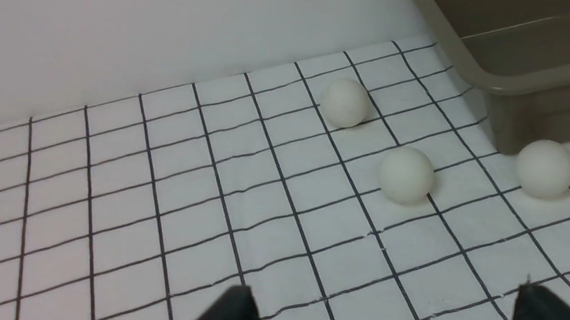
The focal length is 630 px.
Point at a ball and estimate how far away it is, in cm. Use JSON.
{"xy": [544, 161], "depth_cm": 43.4}
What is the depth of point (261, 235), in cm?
44.7
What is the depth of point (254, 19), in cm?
56.1
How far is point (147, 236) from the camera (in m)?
0.46
